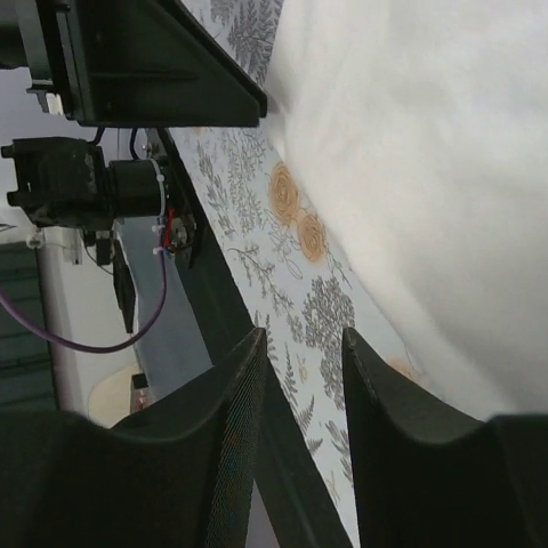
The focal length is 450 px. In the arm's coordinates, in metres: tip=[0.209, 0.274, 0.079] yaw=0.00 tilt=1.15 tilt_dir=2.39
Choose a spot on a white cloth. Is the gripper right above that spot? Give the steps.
White cloth: at (478, 145)
Going straight down, the gripper lands at: (429, 312)
Offset right in the picture ≈ 0.018 m
Offset up in the picture ≈ 0.062 m
Picture right, in the arm's axes = (cos(yaw), sin(yaw)) = (cos(0.00), sin(0.00)) = (1.000, 0.000)
Picture up, in the arm's axes = (-sin(yaw), cos(yaw)) = (0.000, 1.000)
Move = offset right · picture right + offset up · picture up = 0.018 · (1.000, 0.000) + 0.062 · (0.000, 1.000) = (0.018, 0.062) m
Goal = tip + move = (0.209, 0.274) + (0.018, 0.062) = (0.227, 0.336) m
Length of the move = √(0.018² + 0.062²) = 0.065 m
Lined up (within 0.02 m)? 0.065 ≥ 0.02, so no
